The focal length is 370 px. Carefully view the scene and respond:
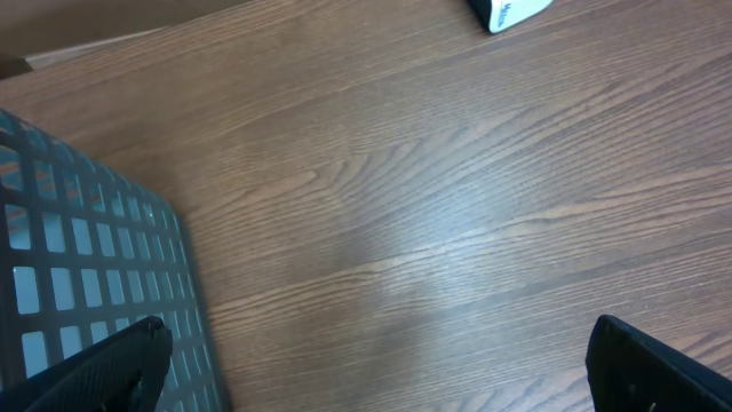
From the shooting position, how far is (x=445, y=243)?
16.25 inches

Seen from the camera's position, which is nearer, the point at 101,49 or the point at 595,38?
the point at 595,38

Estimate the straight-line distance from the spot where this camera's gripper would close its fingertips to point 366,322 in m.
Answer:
0.325

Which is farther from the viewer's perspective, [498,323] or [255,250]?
[255,250]

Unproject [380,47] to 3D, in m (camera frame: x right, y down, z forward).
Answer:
(0.016, -0.198, 0.460)

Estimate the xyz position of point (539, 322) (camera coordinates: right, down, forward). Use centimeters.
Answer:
(18.1, 12.1, 39.0)

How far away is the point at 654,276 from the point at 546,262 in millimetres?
111

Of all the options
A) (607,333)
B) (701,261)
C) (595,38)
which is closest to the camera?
(607,333)

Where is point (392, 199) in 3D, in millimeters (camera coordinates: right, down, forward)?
(29, -9, 426)

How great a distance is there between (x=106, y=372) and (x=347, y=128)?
0.398 meters

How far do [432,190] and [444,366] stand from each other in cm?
19.1

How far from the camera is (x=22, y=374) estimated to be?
0.179m

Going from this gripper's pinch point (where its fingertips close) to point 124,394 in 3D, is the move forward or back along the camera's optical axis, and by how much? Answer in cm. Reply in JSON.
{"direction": "back", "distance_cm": 1.8}

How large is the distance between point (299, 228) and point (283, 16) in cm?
27.8

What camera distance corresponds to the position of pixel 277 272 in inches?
16.73

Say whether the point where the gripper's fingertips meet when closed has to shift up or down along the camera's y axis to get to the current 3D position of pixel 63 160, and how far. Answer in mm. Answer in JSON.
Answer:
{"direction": "up", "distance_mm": 66}

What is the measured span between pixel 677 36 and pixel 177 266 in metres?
0.614

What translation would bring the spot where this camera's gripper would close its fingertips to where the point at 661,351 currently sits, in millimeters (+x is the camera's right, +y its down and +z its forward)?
(57, -6, -25)

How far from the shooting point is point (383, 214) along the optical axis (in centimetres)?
42.5

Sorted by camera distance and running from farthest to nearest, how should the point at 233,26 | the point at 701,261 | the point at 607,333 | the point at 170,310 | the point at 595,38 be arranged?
the point at 233,26, the point at 595,38, the point at 701,261, the point at 170,310, the point at 607,333

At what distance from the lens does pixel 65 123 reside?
485 millimetres

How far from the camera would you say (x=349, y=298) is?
16.25 inches

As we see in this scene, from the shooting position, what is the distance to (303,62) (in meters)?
0.467

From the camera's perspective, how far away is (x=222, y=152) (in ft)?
1.498

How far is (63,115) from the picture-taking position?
487mm

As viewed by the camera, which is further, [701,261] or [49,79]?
[49,79]

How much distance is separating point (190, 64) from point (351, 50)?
21.3 cm
